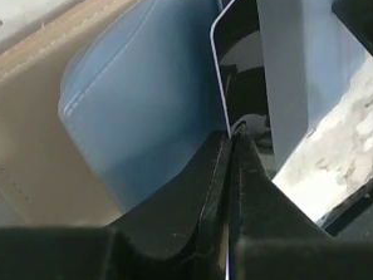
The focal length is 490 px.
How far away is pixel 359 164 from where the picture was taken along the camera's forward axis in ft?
0.916

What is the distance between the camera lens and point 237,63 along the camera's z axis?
0.140 metres

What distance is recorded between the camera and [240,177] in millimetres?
107

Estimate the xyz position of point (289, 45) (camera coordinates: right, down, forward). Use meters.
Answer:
(0.035, -0.032, 0.162)

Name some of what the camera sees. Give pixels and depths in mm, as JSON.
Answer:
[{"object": "grey card", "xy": [278, 45], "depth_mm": 156}, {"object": "dark card", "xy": [236, 38], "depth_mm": 137}]

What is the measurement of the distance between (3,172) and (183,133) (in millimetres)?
47

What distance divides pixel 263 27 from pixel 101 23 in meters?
0.050

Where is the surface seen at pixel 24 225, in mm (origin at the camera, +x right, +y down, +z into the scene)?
(-42, 22, 138)

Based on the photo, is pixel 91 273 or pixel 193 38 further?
pixel 193 38

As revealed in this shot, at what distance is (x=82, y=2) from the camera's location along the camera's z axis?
120mm

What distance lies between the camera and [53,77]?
12.0 centimetres

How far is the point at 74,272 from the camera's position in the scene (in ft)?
0.115

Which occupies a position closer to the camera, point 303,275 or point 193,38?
point 303,275

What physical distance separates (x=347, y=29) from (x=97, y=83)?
12.2cm

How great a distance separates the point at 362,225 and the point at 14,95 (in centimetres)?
27.2

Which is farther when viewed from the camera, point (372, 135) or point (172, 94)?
point (372, 135)

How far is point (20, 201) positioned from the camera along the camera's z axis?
13.3 cm

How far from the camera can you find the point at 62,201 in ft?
0.466
